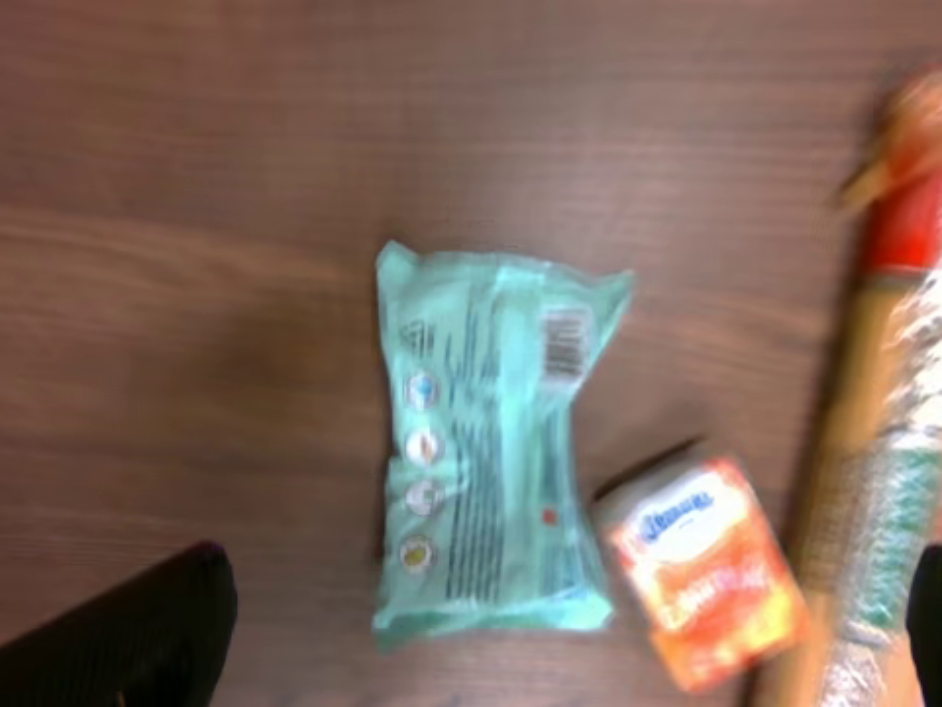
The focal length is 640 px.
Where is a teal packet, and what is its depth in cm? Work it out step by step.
Position in the image: (501, 323)
Endpoints: (500, 626), (504, 255)
Size in the image = sqrt((504 - 500)^2 + (626 - 255)^2) = 371 px
True size ≈ 12.5 cm
Distance from the camera = focal length * true size / size in the image = 640 * 12.5 / 371 = 21.6 cm
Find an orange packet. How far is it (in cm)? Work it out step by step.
Position in the image: (687, 533)
Endpoints: (657, 468), (748, 664)
Size in the image = sqrt((748 - 657)^2 + (664 - 468)^2) = 216 px
True size ≈ 7.8 cm
Distance from the camera = focal length * true size / size in the image = 640 * 7.8 / 216 = 23.1 cm
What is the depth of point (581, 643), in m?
0.25
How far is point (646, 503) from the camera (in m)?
0.22
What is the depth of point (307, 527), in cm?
22.8
